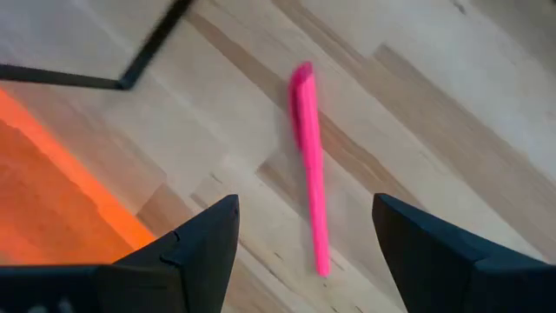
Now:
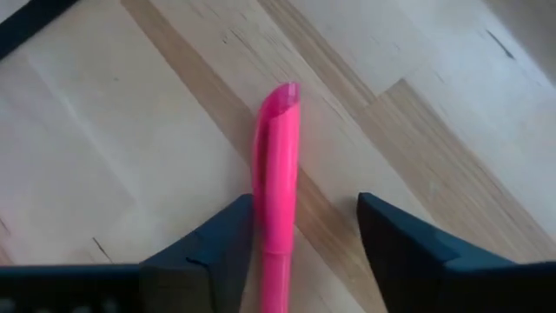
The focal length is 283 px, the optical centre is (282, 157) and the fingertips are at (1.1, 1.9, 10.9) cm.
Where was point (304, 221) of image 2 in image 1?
[329, 147]
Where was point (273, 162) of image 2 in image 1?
[303, 113]
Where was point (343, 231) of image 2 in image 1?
[355, 150]
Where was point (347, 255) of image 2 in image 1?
[359, 164]
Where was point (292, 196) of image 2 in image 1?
[317, 133]
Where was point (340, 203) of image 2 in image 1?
[351, 133]
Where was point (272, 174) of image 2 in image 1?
[304, 120]
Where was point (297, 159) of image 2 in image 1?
[317, 109]
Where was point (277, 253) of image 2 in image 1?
[314, 168]
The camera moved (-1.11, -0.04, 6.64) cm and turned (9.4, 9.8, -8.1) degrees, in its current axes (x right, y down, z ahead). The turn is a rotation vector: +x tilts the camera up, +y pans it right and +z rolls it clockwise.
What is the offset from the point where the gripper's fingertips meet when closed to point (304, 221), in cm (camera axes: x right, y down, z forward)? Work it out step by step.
Same point in image 1: (329, 147)
Lens distortion: small
Corrected for the turn = (329, 147) rotated by (-9.4, -9.8, 8.1) degrees = (278, 197)
Shift in x = 278 − 304 = -26 px
Pixels from centre = 278 − 282 = -4 px
Depth = (focal length × move right − pixels from centre × move ahead) ÷ shift = (283 × (-1.11) − (-4) × 6.64) ÷ (-26) = (-314.13 − (-26.56)) ÷ (-26) = -287.57 ÷ (-26) = 11.1 cm
Right of the camera = (x − centre x) × depth ÷ focal length = (304 − 282) × 11.1 ÷ 283 = 0.9 cm
Down from the camera = (y − centre y) × depth ÷ focal length = (221 − 157) × 11.1 ÷ 283 = 2.5 cm
Offset = (right, down, depth) − fingertips = (0.9, 2.5, 11.1) − (1.1, 1.9, 10.9) = (-0.2, 0.6, 0.2) cm
Would the fingertips close on that exact spot? yes
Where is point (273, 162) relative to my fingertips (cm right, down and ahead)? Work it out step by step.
Same point in image 1: (303, 113)
Lens distortion: small
Corrected for the turn = (303, 113) rotated by (-9.4, -9.8, 8.1) degrees = (257, 160)
Shift in x = 257 − 273 = -16 px
Pixels from centre = 257 − 282 = -25 px
Depth = (focal length × move right − pixels from centre × move ahead) ÷ shift = (283 × (-1.11) − (-25) × 6.64) ÷ (-16) = (-314.13 − (-166)) ÷ (-16) = -148.13 ÷ (-16) = 9.3 cm
Right of the camera = (x − centre x) × depth ÷ focal length = (273 − 282) × 9.3 ÷ 283 = -0.3 cm
Down from the camera = (y − centre y) × depth ÷ focal length = (162 − 157) × 9.3 ÷ 283 = 0.2 cm
Offset = (right, down, depth) − fingertips = (-0.3, 0.2, 9.3) − (1.1, 1.9, 10.9) = (-1.4, -1.7, -1.6) cm
Would the fingertips close on that exact spot? no
